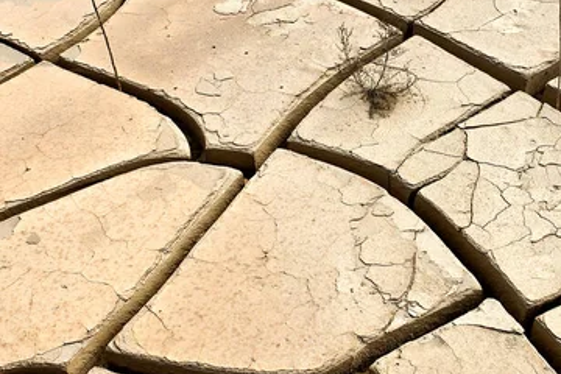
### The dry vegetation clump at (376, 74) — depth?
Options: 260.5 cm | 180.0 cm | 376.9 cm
180.0 cm

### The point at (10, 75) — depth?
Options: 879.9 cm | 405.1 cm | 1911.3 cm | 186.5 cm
186.5 cm

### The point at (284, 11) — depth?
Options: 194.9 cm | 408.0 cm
194.9 cm

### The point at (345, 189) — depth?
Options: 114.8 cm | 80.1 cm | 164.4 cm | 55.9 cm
164.4 cm

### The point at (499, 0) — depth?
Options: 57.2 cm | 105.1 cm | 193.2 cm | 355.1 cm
193.2 cm

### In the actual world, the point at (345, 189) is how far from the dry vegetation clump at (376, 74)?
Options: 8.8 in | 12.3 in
8.8 in

